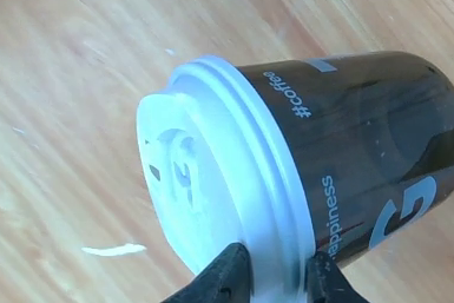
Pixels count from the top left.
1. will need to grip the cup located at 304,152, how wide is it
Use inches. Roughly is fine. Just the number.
3
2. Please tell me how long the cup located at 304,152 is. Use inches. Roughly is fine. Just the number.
5
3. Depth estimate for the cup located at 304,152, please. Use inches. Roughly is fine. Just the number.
5
